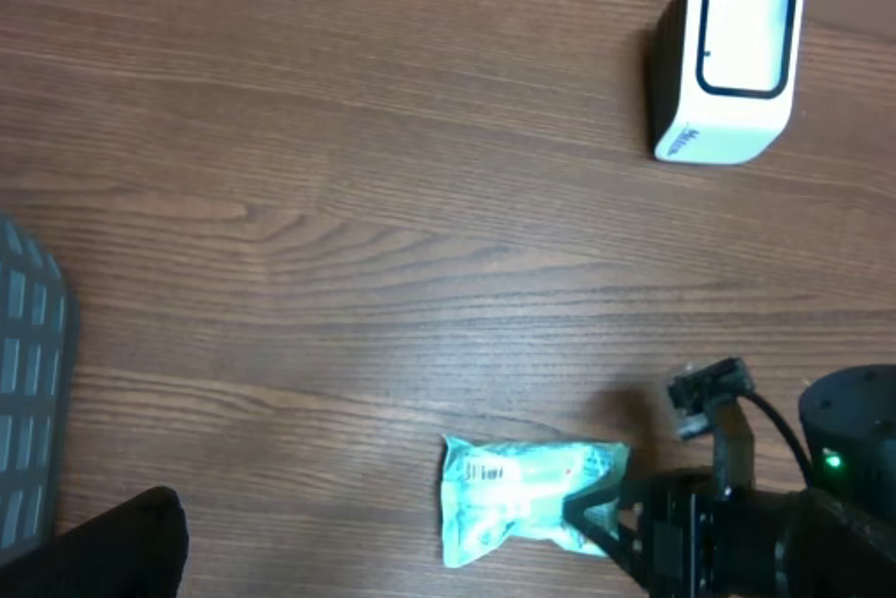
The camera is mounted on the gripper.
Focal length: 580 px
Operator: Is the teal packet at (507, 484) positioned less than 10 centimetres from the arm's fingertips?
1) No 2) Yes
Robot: 1)
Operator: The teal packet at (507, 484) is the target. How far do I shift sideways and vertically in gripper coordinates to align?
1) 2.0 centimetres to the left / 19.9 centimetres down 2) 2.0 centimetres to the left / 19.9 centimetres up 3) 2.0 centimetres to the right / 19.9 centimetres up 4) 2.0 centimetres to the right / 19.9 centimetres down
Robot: 4)
